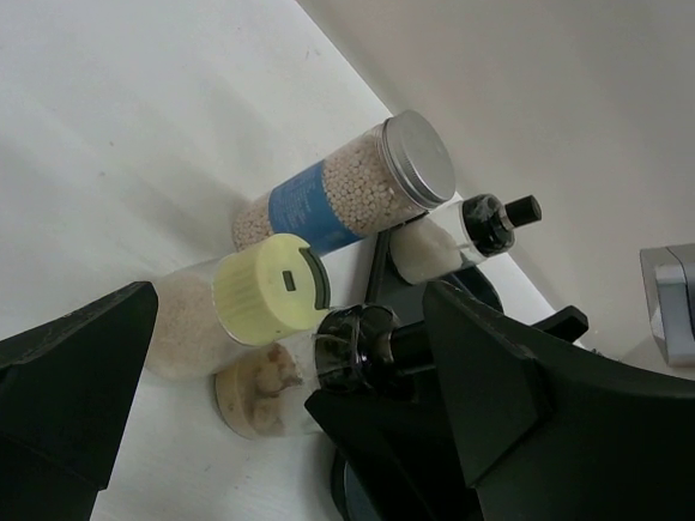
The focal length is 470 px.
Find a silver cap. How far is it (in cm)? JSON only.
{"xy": [416, 155], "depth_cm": 25.6}
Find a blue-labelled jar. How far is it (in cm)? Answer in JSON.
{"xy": [392, 174], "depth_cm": 25.3}
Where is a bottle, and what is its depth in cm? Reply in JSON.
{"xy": [470, 230], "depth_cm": 42.6}
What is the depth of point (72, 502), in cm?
9.9
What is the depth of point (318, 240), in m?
0.30
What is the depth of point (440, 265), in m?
0.45
